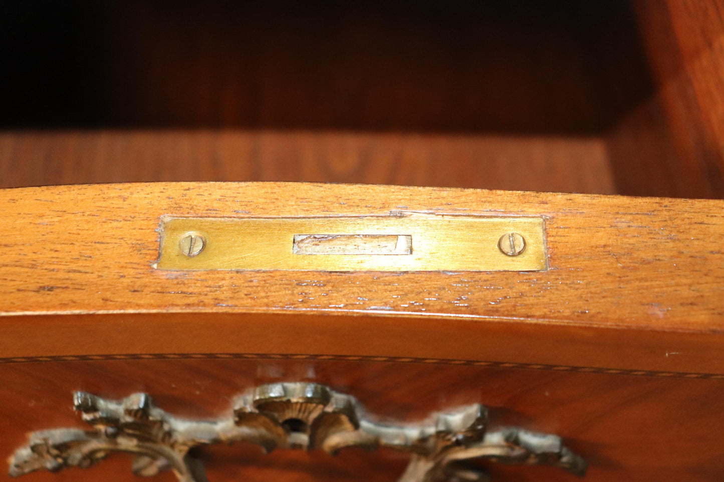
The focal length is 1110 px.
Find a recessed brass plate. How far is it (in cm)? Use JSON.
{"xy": [351, 245], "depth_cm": 20.2}
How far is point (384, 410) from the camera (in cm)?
22.3
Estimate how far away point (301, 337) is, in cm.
20.0
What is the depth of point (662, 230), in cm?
20.3
